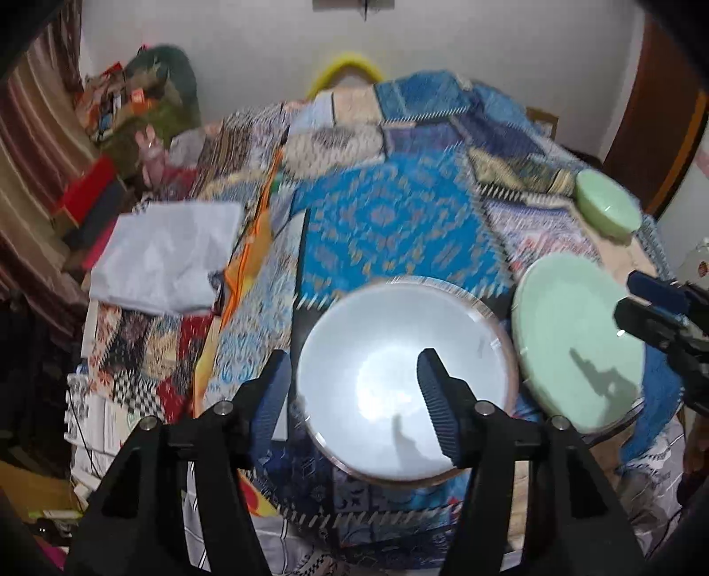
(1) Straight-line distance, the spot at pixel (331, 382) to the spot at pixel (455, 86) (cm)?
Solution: 83 cm
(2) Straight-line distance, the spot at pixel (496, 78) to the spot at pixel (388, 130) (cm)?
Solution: 130 cm
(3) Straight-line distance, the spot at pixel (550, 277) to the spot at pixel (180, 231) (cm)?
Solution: 68 cm
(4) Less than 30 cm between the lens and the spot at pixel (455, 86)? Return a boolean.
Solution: false
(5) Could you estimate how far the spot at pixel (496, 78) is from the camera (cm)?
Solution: 112 cm
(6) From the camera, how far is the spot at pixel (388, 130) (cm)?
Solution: 56 cm
